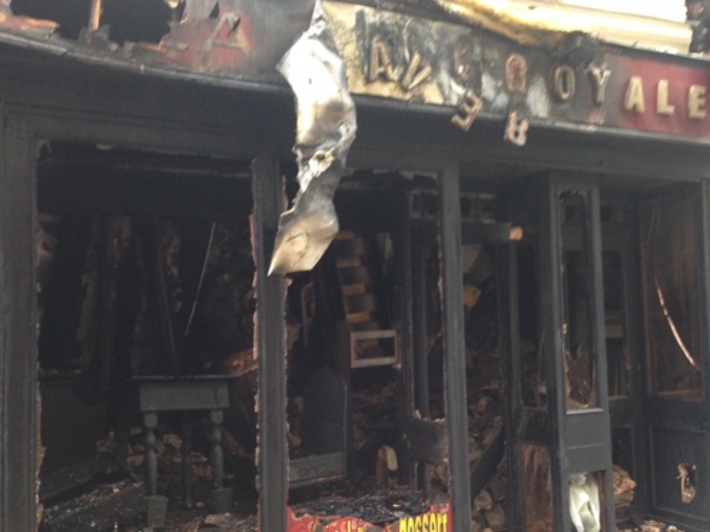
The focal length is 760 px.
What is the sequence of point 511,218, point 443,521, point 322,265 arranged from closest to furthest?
1. point 443,521
2. point 511,218
3. point 322,265

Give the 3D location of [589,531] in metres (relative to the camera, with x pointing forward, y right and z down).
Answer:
(5.11, 1.59, 1.81)

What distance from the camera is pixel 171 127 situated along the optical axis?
3.81 metres

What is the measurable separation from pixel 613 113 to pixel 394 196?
1.78m

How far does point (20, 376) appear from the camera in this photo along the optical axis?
133 inches

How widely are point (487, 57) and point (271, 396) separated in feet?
7.51

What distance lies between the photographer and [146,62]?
342cm

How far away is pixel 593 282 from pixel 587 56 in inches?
59.8

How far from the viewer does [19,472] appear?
11.0ft

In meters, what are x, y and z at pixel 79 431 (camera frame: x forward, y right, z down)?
(5.79, -2.07, 1.24)

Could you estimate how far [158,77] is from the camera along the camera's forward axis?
351cm

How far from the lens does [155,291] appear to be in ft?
19.9

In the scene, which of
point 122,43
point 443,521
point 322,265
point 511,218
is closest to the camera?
point 122,43

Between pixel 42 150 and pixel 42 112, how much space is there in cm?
130

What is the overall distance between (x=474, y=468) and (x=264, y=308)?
272 cm

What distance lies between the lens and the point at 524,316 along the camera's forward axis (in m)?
6.50

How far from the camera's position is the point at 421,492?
208 inches

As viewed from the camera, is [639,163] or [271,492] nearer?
[271,492]

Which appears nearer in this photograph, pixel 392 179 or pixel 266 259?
pixel 266 259

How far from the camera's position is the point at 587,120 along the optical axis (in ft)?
15.7

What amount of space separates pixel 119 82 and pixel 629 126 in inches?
127

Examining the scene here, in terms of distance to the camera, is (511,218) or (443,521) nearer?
(443,521)

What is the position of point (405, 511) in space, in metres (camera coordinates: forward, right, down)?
(4.77, 0.32, 1.54)
